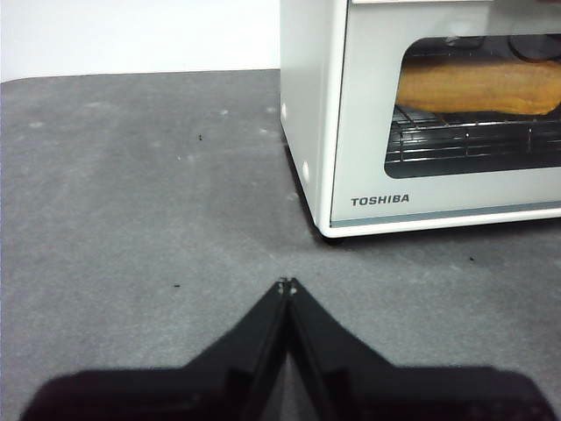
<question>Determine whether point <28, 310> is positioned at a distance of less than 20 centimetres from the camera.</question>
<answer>nope</answer>
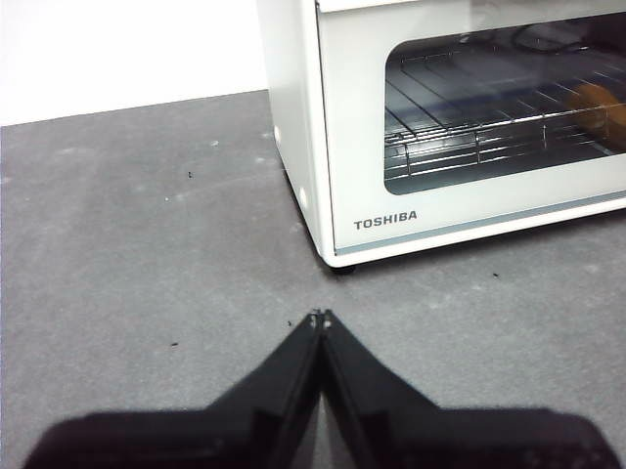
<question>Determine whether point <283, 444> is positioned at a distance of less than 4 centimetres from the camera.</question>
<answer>nope</answer>
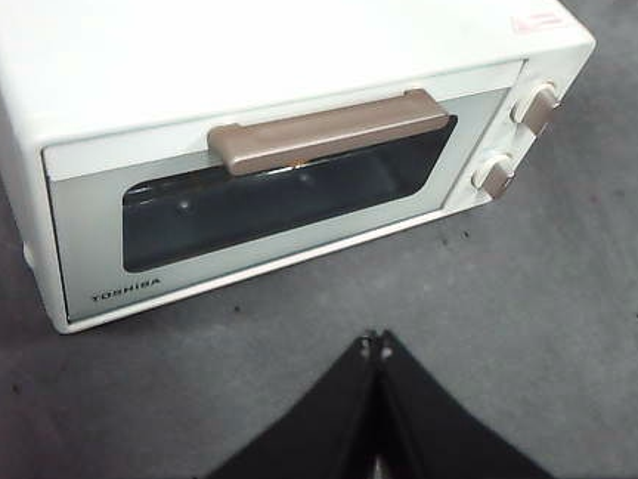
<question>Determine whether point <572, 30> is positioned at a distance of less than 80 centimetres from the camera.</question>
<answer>yep</answer>
